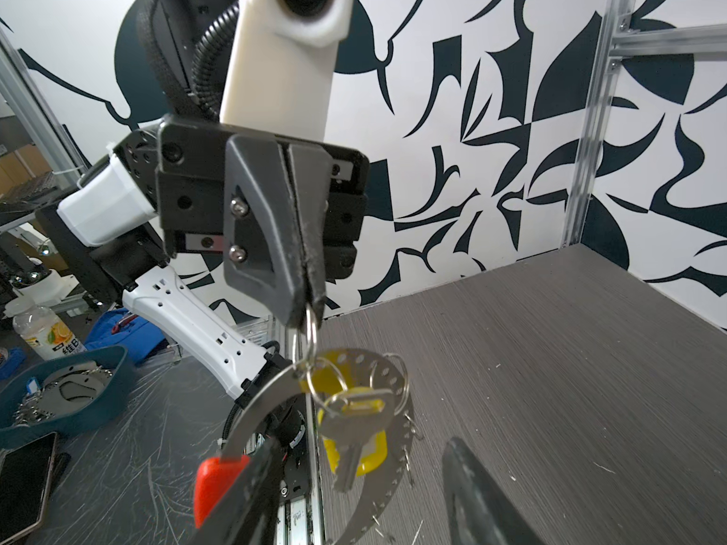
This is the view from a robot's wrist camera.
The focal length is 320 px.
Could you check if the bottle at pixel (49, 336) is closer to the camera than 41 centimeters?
nope
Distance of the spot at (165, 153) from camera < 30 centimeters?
yep
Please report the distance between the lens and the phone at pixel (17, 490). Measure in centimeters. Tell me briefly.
I'd estimate 49.9 centimeters.
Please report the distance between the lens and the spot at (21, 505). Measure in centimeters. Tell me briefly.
I'd estimate 48.1 centimeters.
